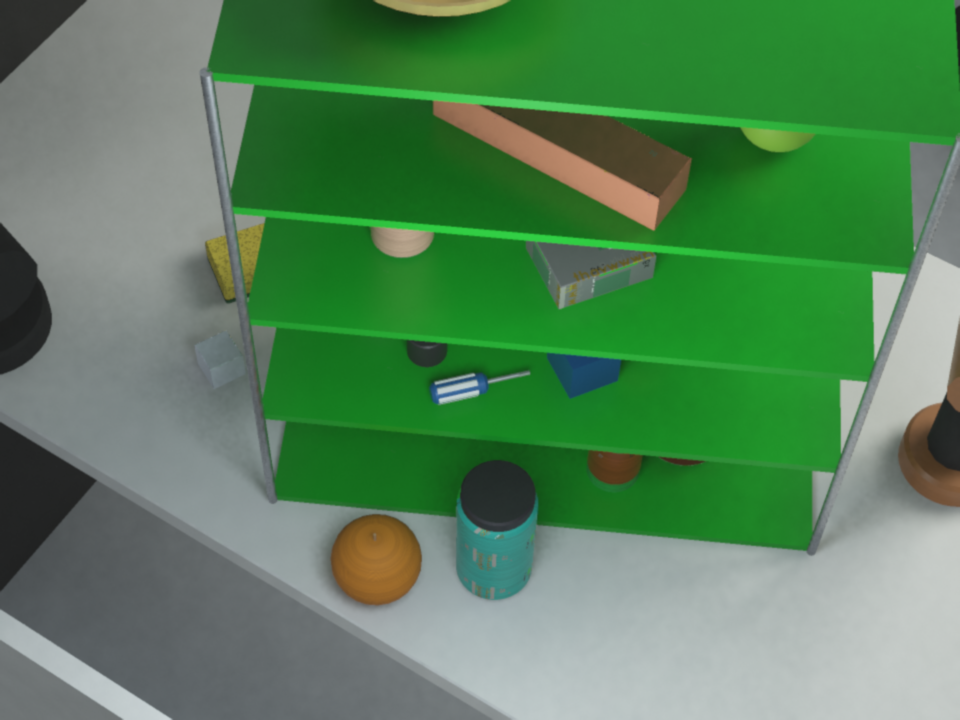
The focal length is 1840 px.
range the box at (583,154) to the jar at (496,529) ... 0.38 m
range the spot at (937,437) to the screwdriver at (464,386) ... 0.46 m
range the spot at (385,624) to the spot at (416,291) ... 0.34 m
